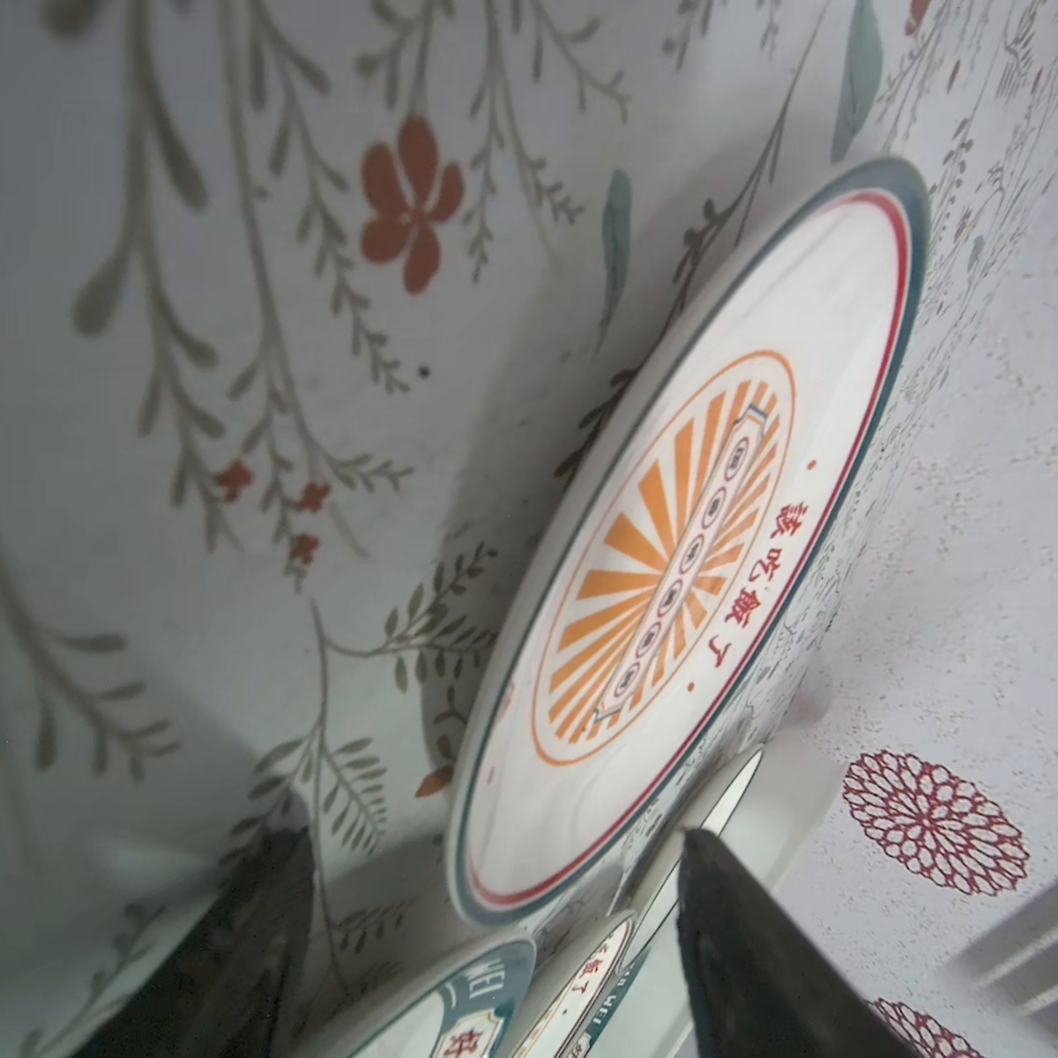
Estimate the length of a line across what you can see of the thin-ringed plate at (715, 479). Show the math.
Actual size ≈ 18.2 cm
Opposite edges: (465, 916), (899, 161)
Apparent size = √((899 - 465)² + (916 - 161)²) = 871 px
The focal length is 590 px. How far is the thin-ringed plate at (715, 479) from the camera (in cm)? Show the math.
Distance from the camera = focal length × actual size / apparent size = 590 × 18.2 / 871 = 12.3 cm
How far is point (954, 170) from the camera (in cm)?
17.5
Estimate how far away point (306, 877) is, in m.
0.088
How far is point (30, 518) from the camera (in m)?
0.050
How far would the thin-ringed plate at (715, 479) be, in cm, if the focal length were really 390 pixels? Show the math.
Distance from the camera = focal length × actual size / apparent size = 390 × 18.2 / 871 = 8.1 cm
